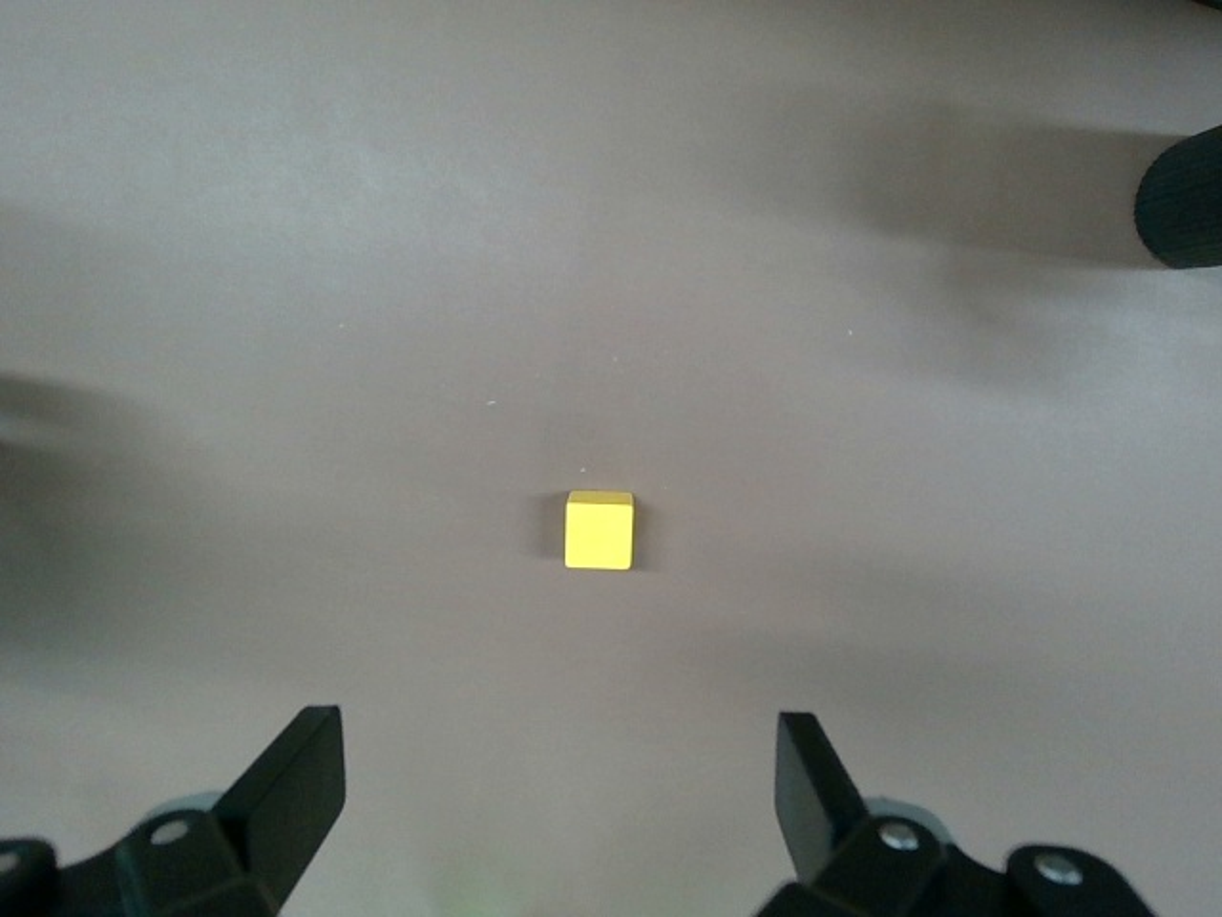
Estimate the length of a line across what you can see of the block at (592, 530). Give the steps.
True size ≈ 5.4 cm
Endpoints: (564, 530), (636, 530)
Size in the image = 636 - 564 = 72 px
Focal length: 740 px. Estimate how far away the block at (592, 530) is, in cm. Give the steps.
Distance from the camera = focal length * true size / size in the image = 740 * 5.4 / 72 = 55.5 cm
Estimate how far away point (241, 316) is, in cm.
58.2
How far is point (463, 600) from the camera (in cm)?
61.8
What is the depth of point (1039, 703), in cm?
62.4
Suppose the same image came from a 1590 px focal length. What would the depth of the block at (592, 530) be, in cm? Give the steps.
Distance from the camera = focal length * true size / size in the image = 1590 * 5.4 / 72 = 119.2 cm
